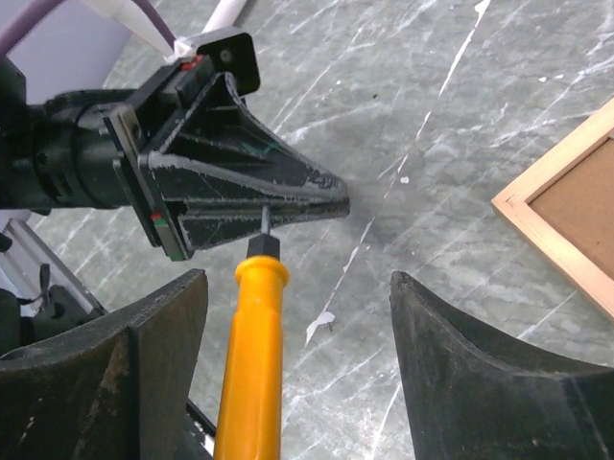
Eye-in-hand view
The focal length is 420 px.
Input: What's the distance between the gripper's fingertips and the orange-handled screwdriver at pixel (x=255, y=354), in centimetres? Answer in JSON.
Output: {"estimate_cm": 4.1}
